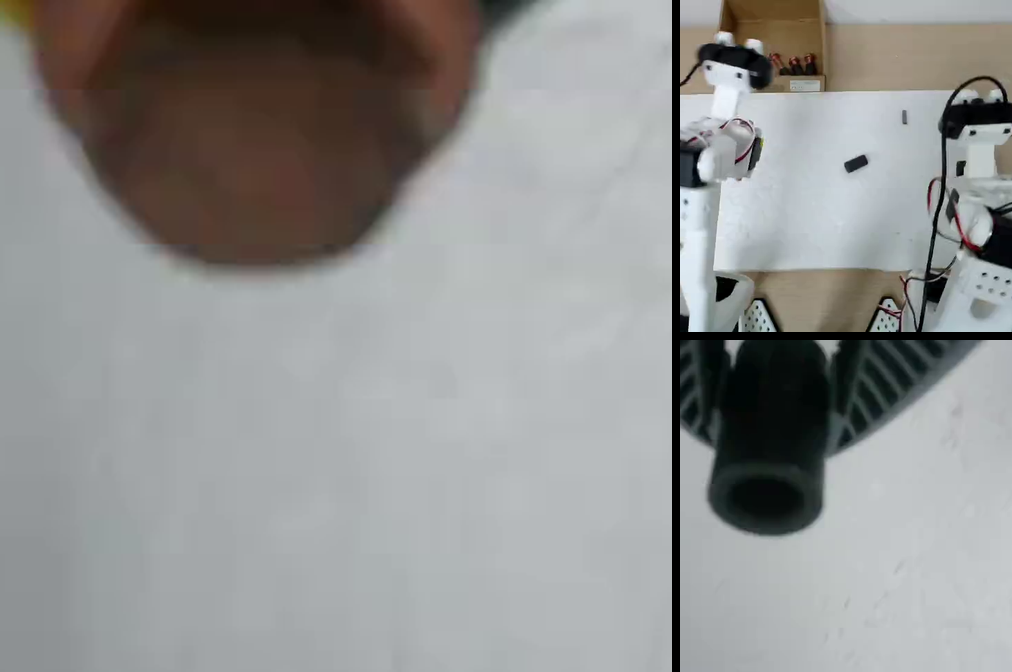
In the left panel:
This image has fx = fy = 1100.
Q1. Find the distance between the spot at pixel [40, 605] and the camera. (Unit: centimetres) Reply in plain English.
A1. Along the camera's viewing axis, the spot at pixel [40, 605] is 28.9 centimetres out.

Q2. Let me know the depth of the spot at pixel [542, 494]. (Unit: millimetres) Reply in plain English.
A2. The z-distance from the camera to the spot at pixel [542, 494] is 280 millimetres.

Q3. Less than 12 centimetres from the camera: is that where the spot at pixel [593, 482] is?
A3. No.

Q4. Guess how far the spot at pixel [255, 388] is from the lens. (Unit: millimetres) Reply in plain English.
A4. The distance from the camera to the spot at pixel [255, 388] is 291 millimetres.

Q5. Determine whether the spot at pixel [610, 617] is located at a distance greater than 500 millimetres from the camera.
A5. No.

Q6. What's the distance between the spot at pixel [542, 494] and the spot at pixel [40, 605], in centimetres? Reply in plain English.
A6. The distance separating the spot at pixel [542, 494] and the spot at pixel [40, 605] is roughly 13.4 centimetres.

